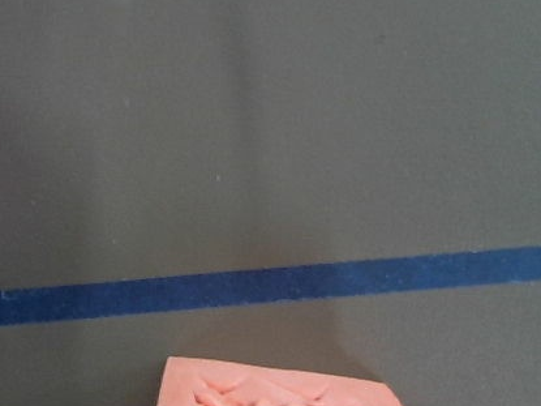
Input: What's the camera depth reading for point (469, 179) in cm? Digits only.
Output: 17.2
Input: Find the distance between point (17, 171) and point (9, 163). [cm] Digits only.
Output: 0.3
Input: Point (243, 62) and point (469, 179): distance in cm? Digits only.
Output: 7.1
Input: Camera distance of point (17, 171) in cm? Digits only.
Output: 15.9
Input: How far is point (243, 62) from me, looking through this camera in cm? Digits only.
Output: 16.3
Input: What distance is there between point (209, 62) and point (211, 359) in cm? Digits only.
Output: 8.2
